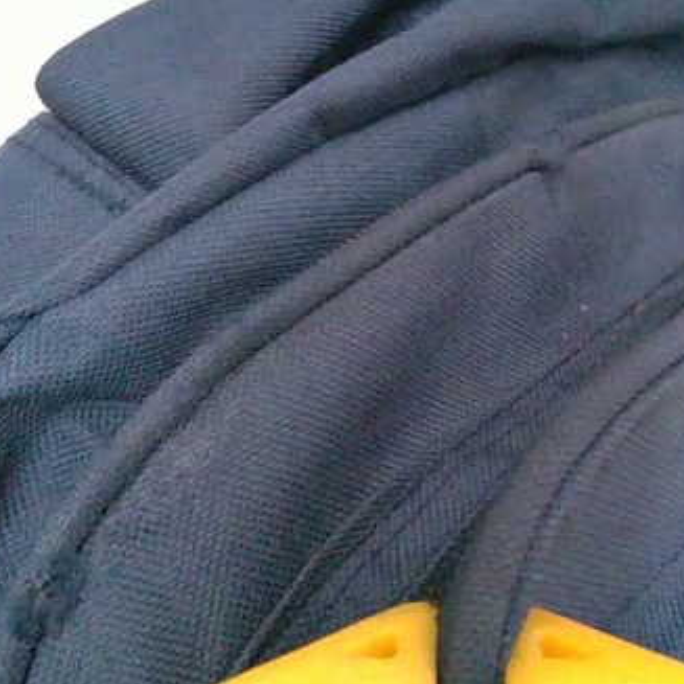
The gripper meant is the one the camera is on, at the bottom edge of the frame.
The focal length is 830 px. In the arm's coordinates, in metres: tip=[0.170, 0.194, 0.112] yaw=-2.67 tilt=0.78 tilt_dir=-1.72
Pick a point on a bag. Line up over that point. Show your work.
Bag: at (298, 312)
Where the gripper would land: (449, 652)
Error right in the picture: about -0.008 m
Error up in the picture: about 0.043 m
Picture right, in the arm's axes = (cos(yaw), sin(yaw)) = (cos(-2.67), sin(-2.67)) = (-0.891, -0.454)
Picture up, in the arm's axes = (-sin(yaw), cos(yaw)) = (0.454, -0.891)
Move = error right * picture right + error up * picture up = -0.008 * (-0.891, -0.454) + 0.043 * (0.454, -0.891) = (0.027, -0.035) m
Goal = tip + move = (0.170, 0.194) + (0.027, -0.035) = (0.197, 0.159) m
Distance to move = sqrt(0.027^2 + (-0.035)^2) = 0.044 m
Already lined up (within 0.02 m)? 0.044 >= 0.02, so no
